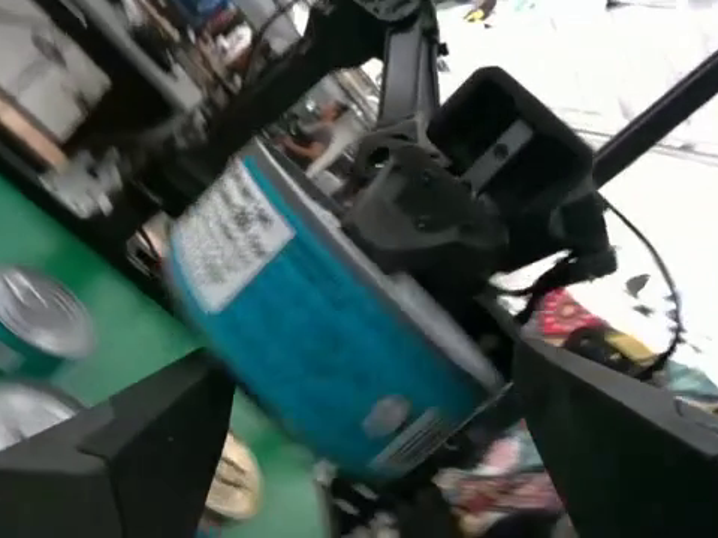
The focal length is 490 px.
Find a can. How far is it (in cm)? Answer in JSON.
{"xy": [316, 351], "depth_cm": 8.7}
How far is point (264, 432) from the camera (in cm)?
56.4
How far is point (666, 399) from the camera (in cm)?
7.4
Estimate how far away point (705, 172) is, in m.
2.745
